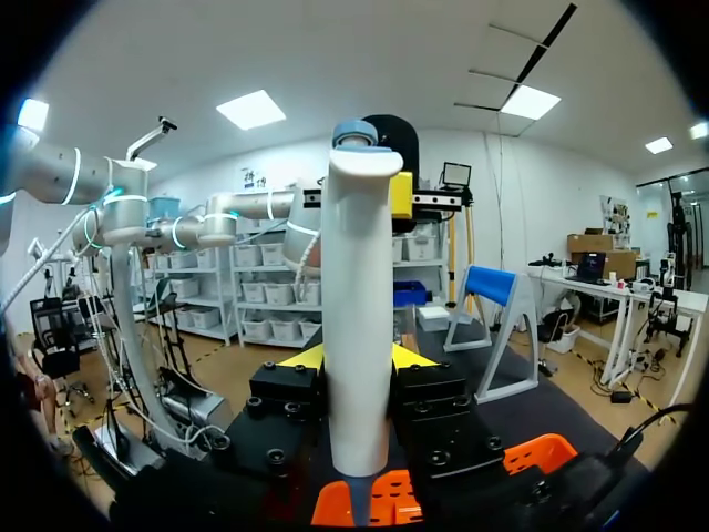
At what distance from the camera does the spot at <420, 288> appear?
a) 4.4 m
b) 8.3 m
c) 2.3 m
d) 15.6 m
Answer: c
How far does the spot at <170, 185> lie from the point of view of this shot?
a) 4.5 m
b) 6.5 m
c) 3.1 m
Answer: c
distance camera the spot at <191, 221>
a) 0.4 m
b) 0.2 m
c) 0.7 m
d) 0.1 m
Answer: c
